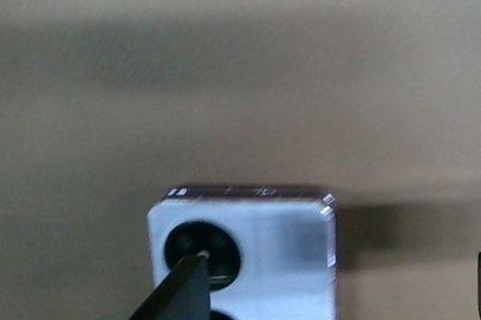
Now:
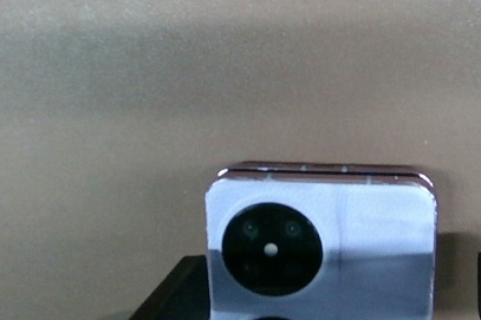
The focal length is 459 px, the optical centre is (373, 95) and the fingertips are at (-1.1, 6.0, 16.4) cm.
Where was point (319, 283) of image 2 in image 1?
[242, 281]
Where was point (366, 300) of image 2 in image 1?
[280, 293]
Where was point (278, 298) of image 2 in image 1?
[211, 293]
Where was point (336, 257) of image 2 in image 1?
[254, 260]
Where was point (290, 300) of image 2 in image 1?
[220, 294]
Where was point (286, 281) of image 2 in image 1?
[216, 279]
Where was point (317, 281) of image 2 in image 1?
[240, 279]
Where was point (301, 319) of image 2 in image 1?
[231, 309]
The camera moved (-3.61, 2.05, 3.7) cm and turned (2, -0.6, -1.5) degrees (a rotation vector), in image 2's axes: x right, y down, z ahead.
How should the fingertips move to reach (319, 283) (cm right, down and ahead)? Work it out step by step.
Match in image 1: (242, 281)
Lens distortion: small
Corrected for the turn = (242, 281) rotated by (-2, 0.6, 1.5) degrees = (240, 296)
Parallax in x = 240 - 319 = -79 px
Pixels from centre = 240 - 373 = -133 px
Depth = (focal length * move right - pixels from centre * move ahead) / parallax = (459 * (-3.61) - (-133) * 3.7) / (-79) = (-1656.99 - (-492.1)) / (-79) = -1164.89 / (-79) = 14.7 cm
Right of the camera = (x - centre x) * depth / focal length = (319 - 373) * 14.7 / 459 = -1.7 cm
Down from the camera = (y - centre y) * depth / focal length = (283 - 95) * 14.7 / 459 = 6.0 cm
Offset = (right, down, depth) - fingertips = (-1.7, 6.0, 14.7) - (-1.1, 6.0, 16.4) = (-0.6, 0.0, -1.7) cm
Between the fingers? yes
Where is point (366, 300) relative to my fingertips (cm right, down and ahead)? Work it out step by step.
Match in image 1: (280, 293)
Lens distortion: small
Corrected for the turn = (280, 293) rotated by (-2, 0.6, 1.5) degrees = (278, 309)
Parallax in x = 278 - 366 = -88 px
Pixels from centre = 278 - 373 = -95 px
Depth = (focal length * move right - pixels from centre * move ahead) / parallax = (459 * (-3.61) - (-95) * 3.7) / (-88) = (-1656.99 - (-351.5)) / (-88) = -1305.49 / (-88) = 14.8 cm
Right of the camera = (x - centre x) * depth / focal length = (366 - 373) * 14.8 / 459 = -0.2 cm
Down from the camera = (y - centre y) * depth / focal length = (300 - 95) * 14.8 / 459 = 6.6 cm
Offset = (right, down, depth) - fingertips = (-0.2, 6.6, 14.8) - (-1.1, 6.0, 16.4) = (0.9, 0.6, -1.6) cm
Between the fingers? yes
